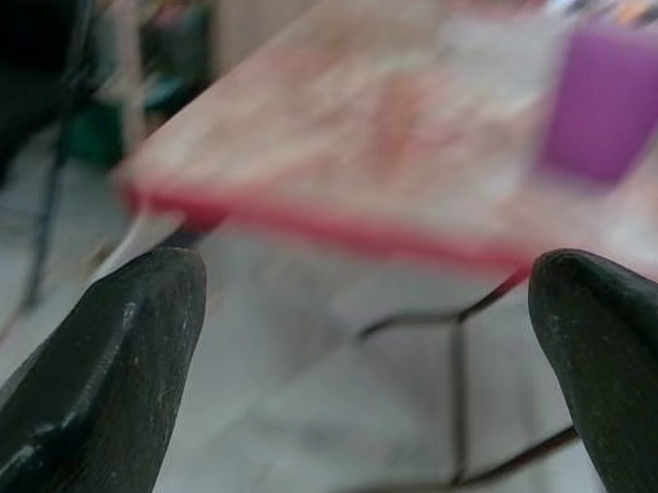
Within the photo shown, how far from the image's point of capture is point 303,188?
0.313 meters

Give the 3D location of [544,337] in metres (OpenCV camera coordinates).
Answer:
(0.040, 0.017, 0.099)

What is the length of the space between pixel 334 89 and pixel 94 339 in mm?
424

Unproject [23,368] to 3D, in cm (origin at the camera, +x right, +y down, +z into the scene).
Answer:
(-3.7, 1.5, 6.3)

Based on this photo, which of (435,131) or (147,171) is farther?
(435,131)

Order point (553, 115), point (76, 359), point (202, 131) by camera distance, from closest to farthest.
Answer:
point (76, 359) < point (553, 115) < point (202, 131)

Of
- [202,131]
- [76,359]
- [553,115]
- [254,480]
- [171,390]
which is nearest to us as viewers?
[76,359]

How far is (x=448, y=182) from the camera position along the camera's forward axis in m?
0.336

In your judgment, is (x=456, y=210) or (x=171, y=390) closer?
(x=171, y=390)

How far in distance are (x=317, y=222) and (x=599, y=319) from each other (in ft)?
0.700

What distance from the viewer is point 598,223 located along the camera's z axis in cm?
30.8

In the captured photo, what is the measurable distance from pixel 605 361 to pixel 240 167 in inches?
10.80

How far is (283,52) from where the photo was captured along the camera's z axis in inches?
21.81

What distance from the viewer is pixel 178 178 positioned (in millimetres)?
309

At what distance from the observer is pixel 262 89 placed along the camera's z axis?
17.70 inches

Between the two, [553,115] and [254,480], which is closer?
[553,115]

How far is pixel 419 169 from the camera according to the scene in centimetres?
34.7

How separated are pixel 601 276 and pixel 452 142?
1.050ft

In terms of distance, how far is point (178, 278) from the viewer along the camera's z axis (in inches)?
3.37

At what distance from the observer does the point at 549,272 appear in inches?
3.73

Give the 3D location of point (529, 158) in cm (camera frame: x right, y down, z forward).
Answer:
(14.4, -6.3, 37.1)

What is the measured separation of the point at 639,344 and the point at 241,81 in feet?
1.446

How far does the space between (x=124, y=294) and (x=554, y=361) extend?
7.4 centimetres
